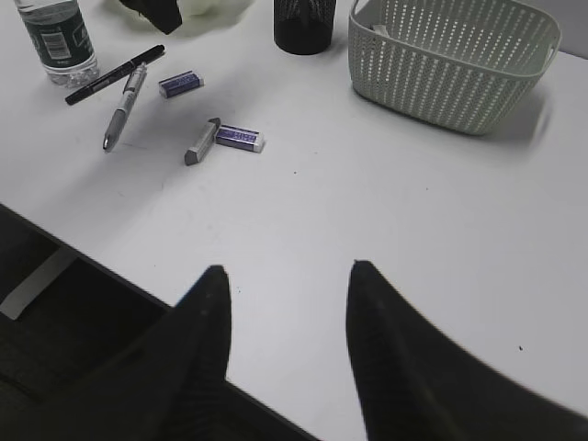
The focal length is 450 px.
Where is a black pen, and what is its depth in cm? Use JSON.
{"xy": [153, 52], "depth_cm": 55.9}
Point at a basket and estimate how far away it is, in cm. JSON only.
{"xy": [456, 63], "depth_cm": 42.9}
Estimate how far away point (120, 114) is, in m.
0.484
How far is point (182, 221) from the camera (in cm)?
41.0
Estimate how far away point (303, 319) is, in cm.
35.5
